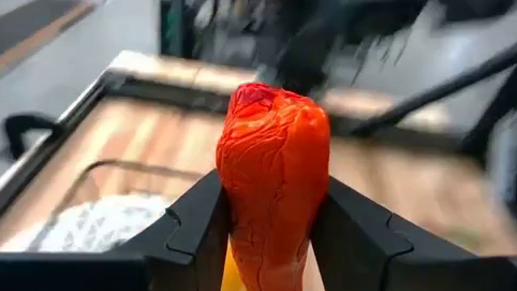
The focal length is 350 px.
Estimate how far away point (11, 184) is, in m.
0.46
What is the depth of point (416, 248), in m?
0.06
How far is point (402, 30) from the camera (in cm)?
24.4
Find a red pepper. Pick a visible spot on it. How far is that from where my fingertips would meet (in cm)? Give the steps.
Where the fingertips would meet: pixel (273, 186), depth ≈ 11.0 cm
Red pepper: pixel (270, 187), depth ≈ 8.4 cm
Forward = object depth - fingertip depth = 8.4 - 11.0 = -2.6 cm
Right of the fingertips ≈ -0.3 cm
Down from the fingertips ≈ -0.4 cm
Total distance = √(forward² + right² + down²) = √((-2.6)² + (-0.3)² + (-0.4)²) = 2.6 cm
